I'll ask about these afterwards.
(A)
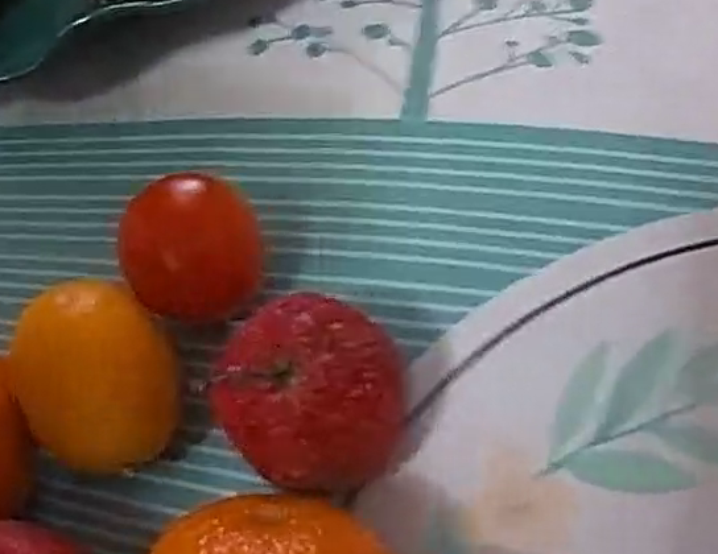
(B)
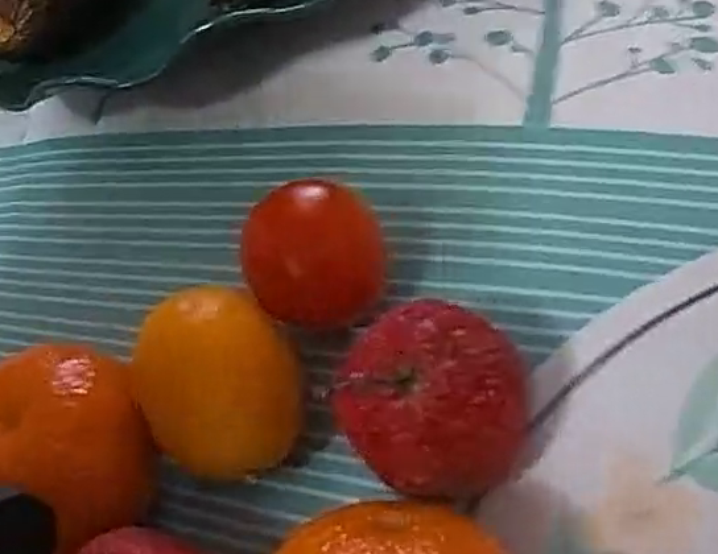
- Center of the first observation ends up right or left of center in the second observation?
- Right
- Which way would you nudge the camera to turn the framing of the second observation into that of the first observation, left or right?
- Right
